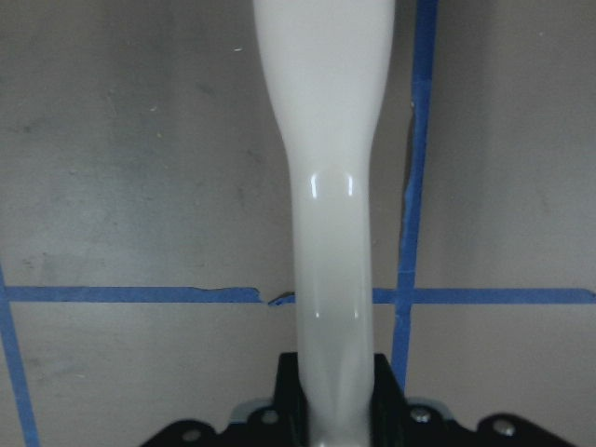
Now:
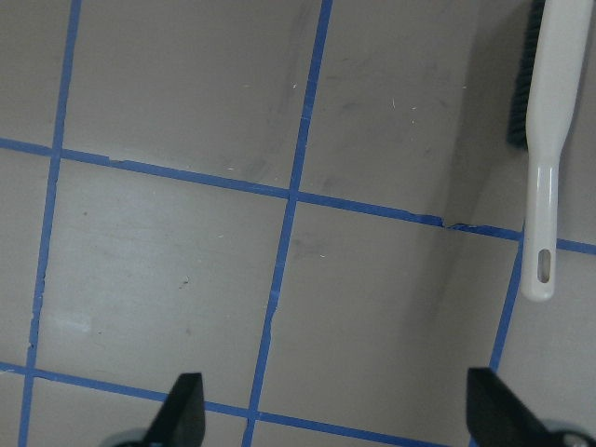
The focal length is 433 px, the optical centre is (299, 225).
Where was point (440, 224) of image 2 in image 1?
[256, 299]
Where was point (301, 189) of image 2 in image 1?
[8, 282]
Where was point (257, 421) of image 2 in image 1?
out of view
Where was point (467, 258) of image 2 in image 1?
hidden
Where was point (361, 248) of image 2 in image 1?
[138, 354]
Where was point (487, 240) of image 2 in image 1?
hidden
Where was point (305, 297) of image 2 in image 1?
[79, 433]
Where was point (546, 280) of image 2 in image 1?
out of view
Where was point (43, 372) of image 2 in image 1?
out of view
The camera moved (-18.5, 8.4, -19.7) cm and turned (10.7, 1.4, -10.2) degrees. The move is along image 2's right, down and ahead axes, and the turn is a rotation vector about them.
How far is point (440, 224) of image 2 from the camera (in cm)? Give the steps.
Same point in image 1: (256, 299)
Lens distortion: small
With the camera's turn undone = (256, 299) rotated by (-10.7, -1.4, 10.2) degrees = (222, 375)
Shift in x = 222 − 440 = -218 px
Pixels from centre = 222 − 299 = -77 px
Depth = (focal length × move right − pixels from centre × move ahead) / shift = (433 × (-18.5) − (-77) × (-19.7)) / (-218) = (-8010.5 − 1516.9) / (-218) = -9527.4 / (-218) = 43.7 cm
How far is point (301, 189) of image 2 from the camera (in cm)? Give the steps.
Same point in image 1: (8, 282)
Lens distortion: small
With the camera's turn undone = (8, 282) rotated by (-10.7, -1.4, 10.2) degrees = (-30, 311)
Shift in x = -30 − 301 = -331 px
Pixels from centre = -30 − 299 = -329 px
Depth = (focal length × move right − pixels from centre × move ahead) / shift = (433 × (-18.5) − (-329) × (-19.7)) / (-331) = (-8010.5 − 6481.3) / (-331) = -14491.8 / (-331) = 43.8 cm
